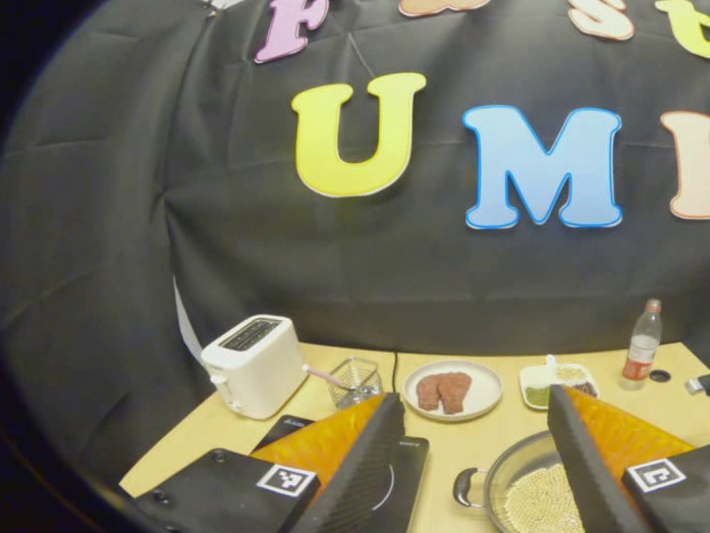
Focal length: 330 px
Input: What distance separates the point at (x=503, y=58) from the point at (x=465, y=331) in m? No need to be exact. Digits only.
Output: 0.80
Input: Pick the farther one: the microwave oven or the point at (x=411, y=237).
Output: not in frame
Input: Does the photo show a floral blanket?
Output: no
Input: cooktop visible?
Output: yes
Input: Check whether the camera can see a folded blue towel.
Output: no
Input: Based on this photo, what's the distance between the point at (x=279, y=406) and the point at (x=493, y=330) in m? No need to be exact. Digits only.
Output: 0.57
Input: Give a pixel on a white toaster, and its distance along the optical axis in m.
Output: (x=251, y=378), 0.64 meters
